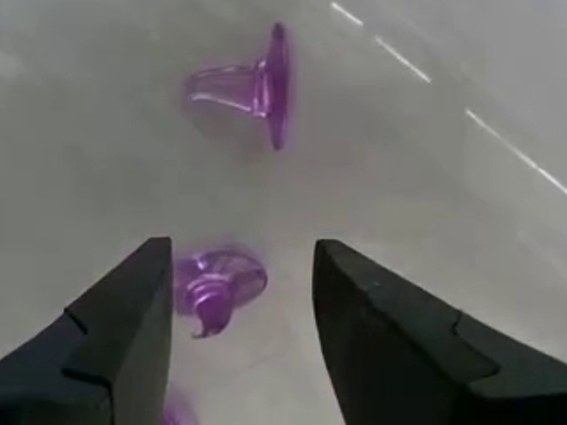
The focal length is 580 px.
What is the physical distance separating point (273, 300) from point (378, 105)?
0.161 ft

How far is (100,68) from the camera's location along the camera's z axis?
4.48 inches

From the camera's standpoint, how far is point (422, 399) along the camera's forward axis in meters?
0.072

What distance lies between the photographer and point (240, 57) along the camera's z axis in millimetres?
117

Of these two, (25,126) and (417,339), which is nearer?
(417,339)

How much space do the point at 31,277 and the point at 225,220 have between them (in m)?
0.046

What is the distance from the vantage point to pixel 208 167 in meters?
0.123

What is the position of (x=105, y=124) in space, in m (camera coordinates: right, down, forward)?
(-0.038, -0.018, 0.117)

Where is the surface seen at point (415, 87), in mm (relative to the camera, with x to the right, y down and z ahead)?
(27, -26, 124)

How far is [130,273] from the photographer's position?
87 mm

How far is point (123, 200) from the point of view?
0.123 metres

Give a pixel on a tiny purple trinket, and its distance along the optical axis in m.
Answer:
[218, 285], 0.131 m

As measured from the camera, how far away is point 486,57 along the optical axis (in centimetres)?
12.5

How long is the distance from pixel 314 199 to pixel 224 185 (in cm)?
2.0

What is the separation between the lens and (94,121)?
0.384 feet

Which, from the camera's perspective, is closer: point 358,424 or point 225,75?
point 358,424

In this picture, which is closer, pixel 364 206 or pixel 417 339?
pixel 417 339

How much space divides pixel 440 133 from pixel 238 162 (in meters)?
0.043
